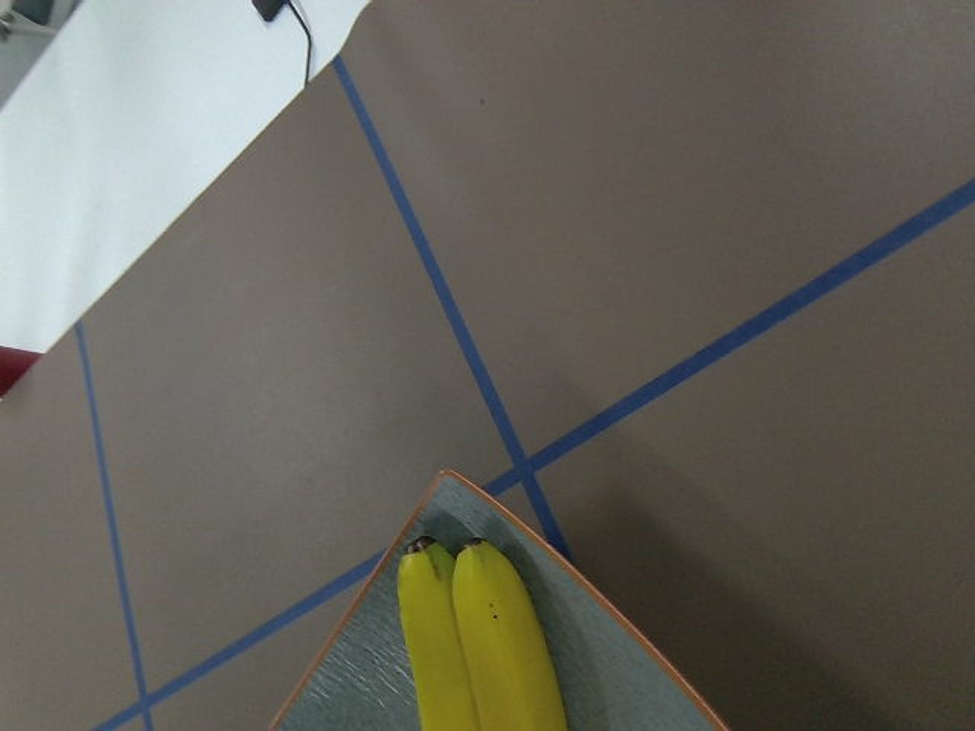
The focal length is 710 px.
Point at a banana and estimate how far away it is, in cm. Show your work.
Position in the image: (503, 638)
Opposite edges: (464, 647), (541, 629)
Apparent size = √((541 − 464)² + (647 − 629)²) = 79 px
Real size ≈ 4.0 cm
Depth = focal length × real size ÷ apparent size = 710 × 4.0 ÷ 79 = 35.9 cm
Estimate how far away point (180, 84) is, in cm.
92.6
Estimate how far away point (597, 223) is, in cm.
43.8
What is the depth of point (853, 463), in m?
0.343
